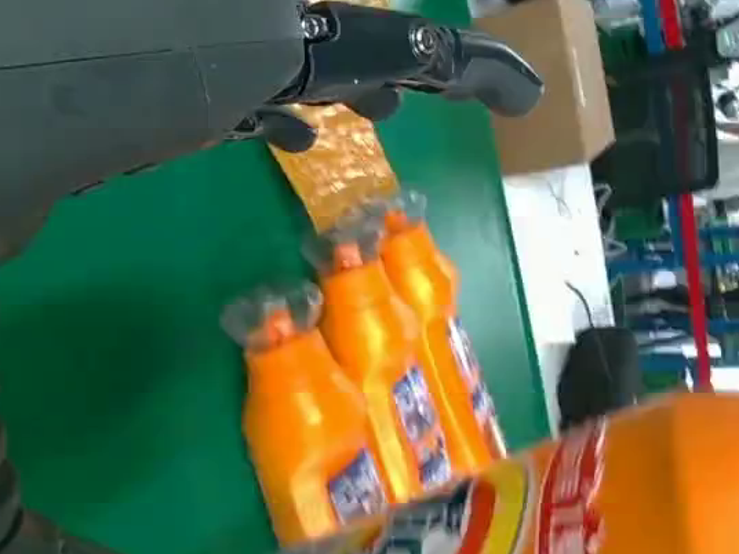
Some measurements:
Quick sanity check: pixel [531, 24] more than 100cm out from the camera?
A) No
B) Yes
A) No
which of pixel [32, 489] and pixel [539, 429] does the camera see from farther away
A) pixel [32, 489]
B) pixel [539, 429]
B) pixel [539, 429]
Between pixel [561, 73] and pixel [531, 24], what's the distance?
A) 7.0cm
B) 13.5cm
A) 7.0cm
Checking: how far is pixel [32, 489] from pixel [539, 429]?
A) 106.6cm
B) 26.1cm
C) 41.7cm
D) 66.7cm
D) 66.7cm
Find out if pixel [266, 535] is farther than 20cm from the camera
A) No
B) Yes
B) Yes
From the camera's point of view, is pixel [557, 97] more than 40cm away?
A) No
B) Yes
B) Yes
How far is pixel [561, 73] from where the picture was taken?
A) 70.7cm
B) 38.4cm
A) 70.7cm
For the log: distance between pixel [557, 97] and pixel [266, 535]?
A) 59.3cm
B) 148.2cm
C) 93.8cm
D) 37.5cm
A) 59.3cm
